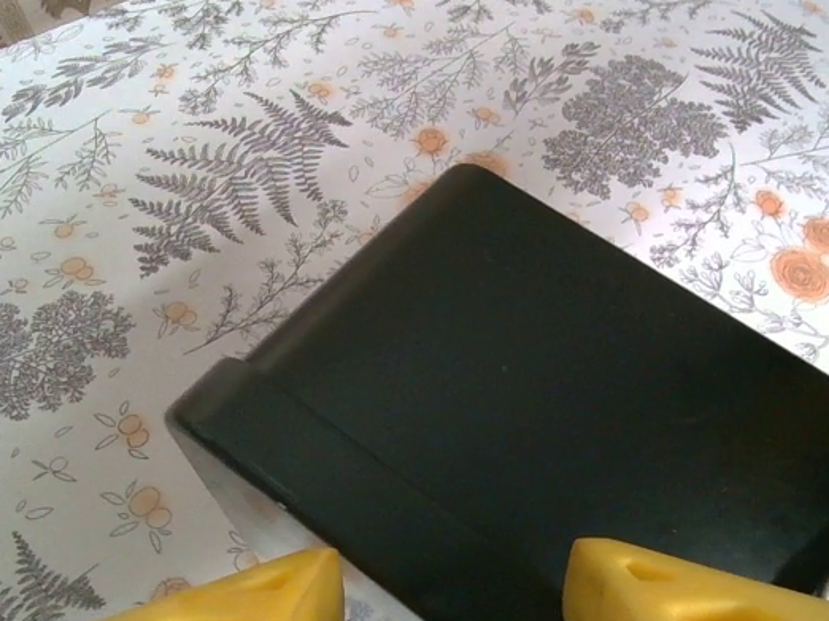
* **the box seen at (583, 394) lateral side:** right
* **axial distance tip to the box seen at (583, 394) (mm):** 30
